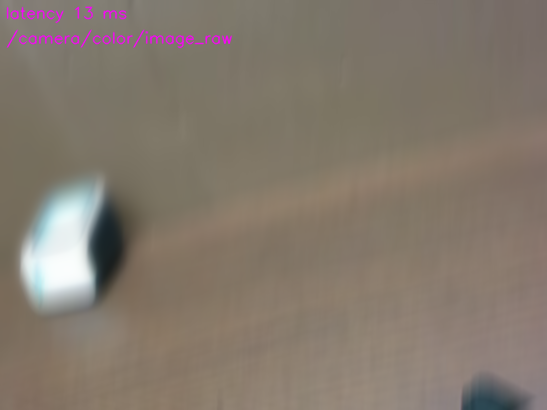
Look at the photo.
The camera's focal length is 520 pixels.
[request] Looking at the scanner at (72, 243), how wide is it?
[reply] 0.119 metres.
